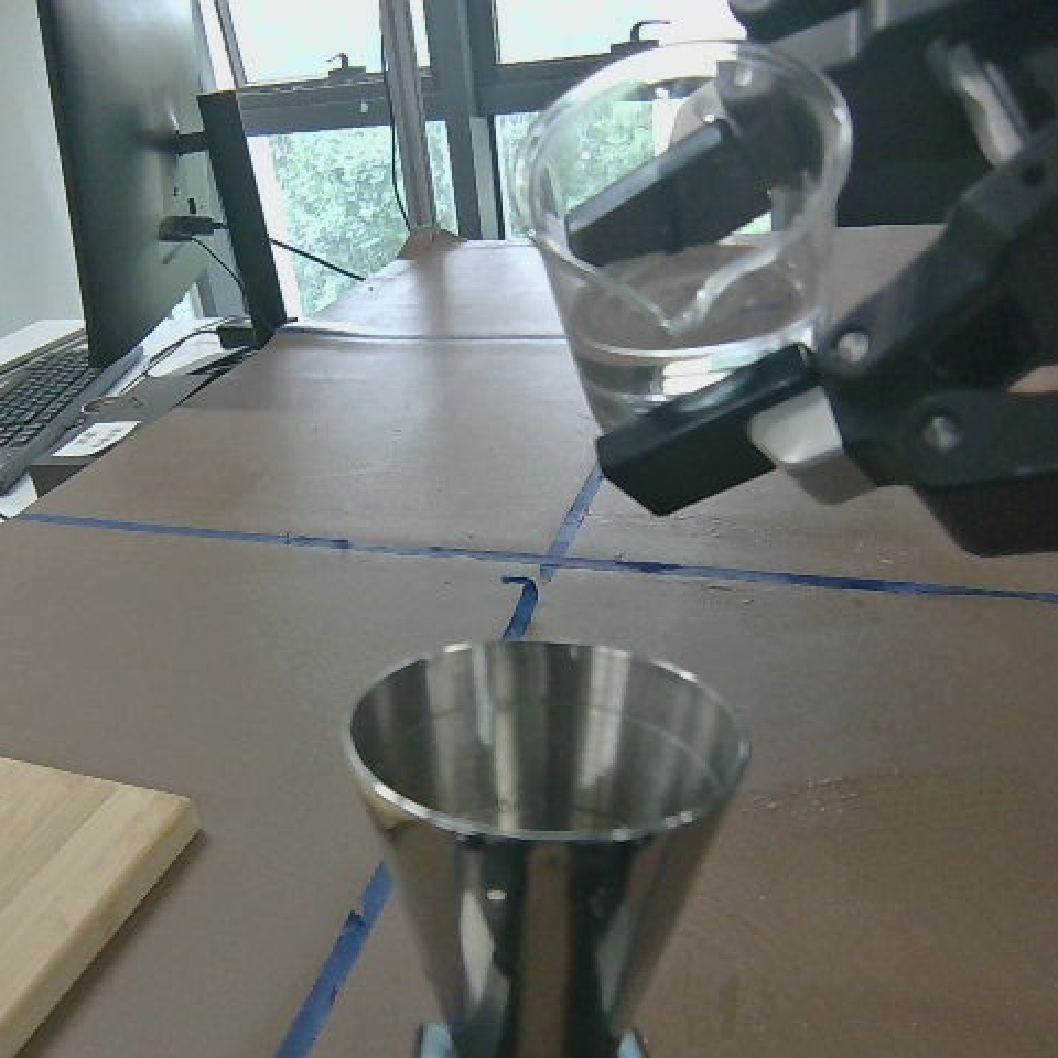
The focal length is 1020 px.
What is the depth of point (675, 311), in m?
0.159
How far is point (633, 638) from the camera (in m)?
0.515
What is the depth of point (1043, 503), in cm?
13.2
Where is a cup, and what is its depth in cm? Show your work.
Position in the image: (677, 186)
Edges: (638, 54), (758, 357)
Apparent span = √((758 - 638)² + (357 - 54)²) = 326 px
Real span ≈ 5.2 cm
Distance from the camera = focal length · real span / apparent span = 1020 · 5.2 / 326 = 16.3 cm
